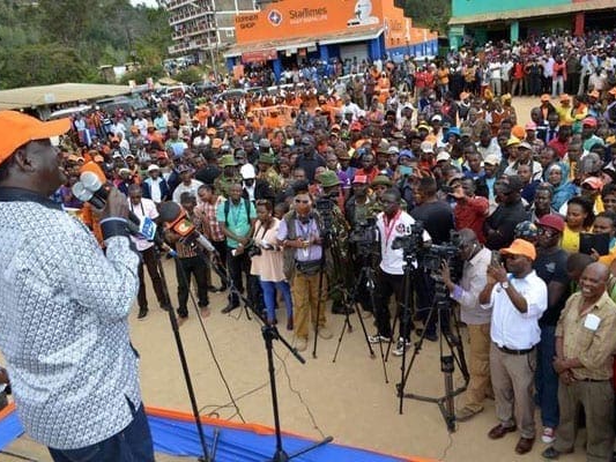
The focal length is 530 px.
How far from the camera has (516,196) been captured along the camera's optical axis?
493 centimetres

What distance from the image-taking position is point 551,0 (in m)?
27.6

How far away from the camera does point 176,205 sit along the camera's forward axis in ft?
10.1

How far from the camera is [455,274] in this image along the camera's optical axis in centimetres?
417

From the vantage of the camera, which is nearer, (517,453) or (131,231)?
(131,231)

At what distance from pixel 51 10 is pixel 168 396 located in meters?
66.1

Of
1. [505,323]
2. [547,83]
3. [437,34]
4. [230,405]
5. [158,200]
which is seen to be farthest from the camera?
[437,34]

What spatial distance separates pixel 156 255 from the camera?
3.20m

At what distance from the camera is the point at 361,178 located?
5982 millimetres

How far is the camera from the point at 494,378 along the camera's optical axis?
3.91m

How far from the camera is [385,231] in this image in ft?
16.8

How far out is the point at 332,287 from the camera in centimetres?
643

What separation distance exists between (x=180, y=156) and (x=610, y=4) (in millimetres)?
25252

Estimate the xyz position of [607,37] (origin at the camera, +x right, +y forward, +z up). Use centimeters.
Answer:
(1282, 2239, 829)

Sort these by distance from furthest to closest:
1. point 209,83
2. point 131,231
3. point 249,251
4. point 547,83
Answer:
point 209,83
point 547,83
point 249,251
point 131,231

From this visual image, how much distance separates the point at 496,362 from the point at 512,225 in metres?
1.47

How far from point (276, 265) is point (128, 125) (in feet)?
48.3

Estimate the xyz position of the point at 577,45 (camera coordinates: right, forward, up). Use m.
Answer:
(10.69, 20.78, 7.36)

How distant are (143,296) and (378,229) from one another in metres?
3.57

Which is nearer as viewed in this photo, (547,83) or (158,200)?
(158,200)

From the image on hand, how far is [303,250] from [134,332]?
2.72m

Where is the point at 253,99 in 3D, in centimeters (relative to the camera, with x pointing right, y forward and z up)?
(-202, 1981, 488)
